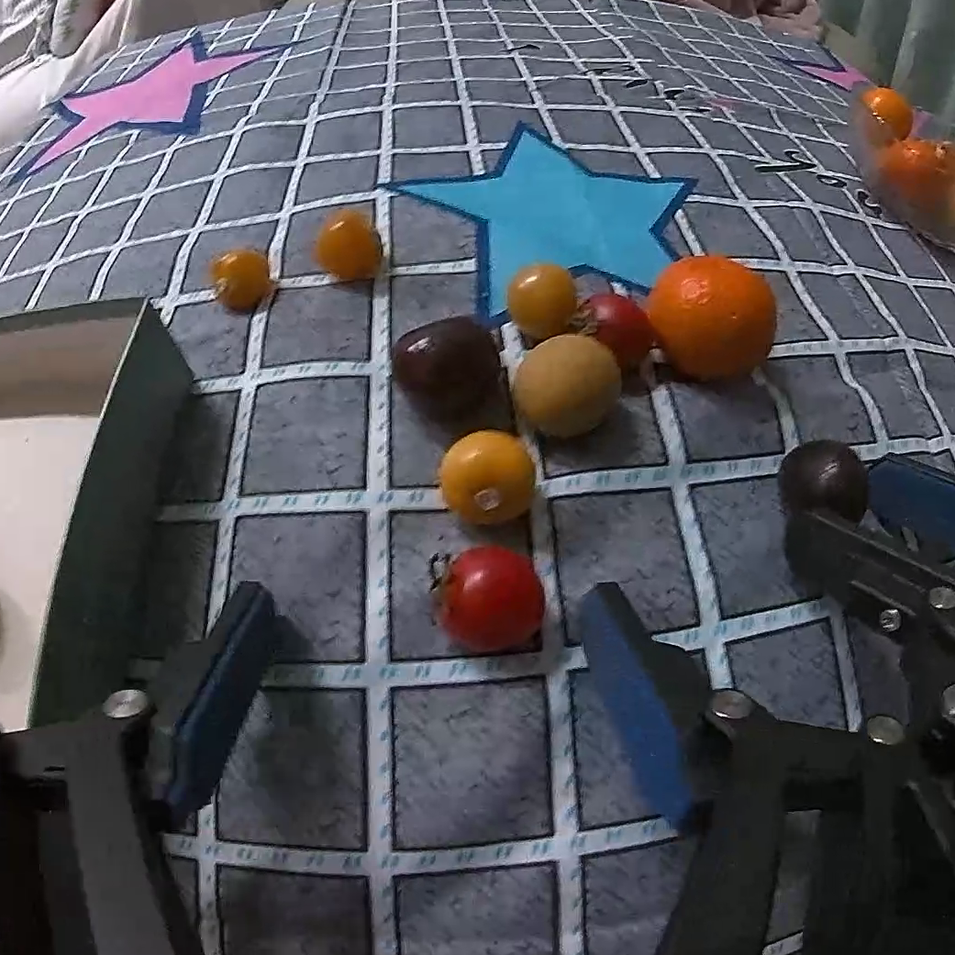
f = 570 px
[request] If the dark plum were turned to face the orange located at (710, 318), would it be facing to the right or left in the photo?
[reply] right
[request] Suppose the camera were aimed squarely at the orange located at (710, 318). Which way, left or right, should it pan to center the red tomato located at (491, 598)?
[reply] left
